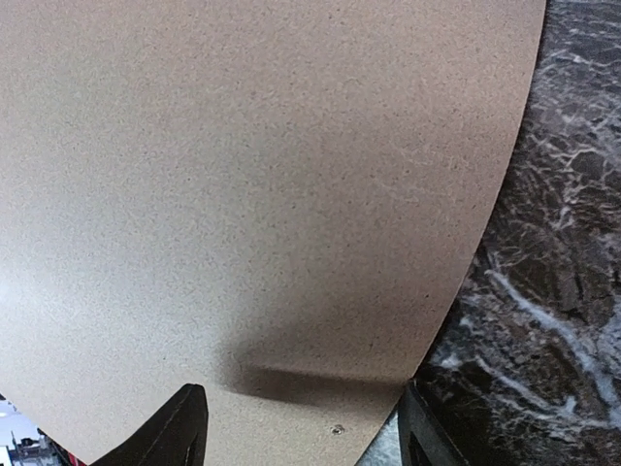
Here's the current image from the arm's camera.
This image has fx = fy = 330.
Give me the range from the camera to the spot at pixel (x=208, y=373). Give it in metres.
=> 0.105 metres.
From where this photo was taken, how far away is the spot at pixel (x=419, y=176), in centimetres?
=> 8.3 centimetres.
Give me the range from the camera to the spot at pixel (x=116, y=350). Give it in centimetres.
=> 11.3 centimetres.
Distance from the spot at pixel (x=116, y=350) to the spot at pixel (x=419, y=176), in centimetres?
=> 12.6 centimetres.
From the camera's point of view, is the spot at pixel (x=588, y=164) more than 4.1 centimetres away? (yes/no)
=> Yes.
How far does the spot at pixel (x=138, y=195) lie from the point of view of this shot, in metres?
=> 0.103 metres.
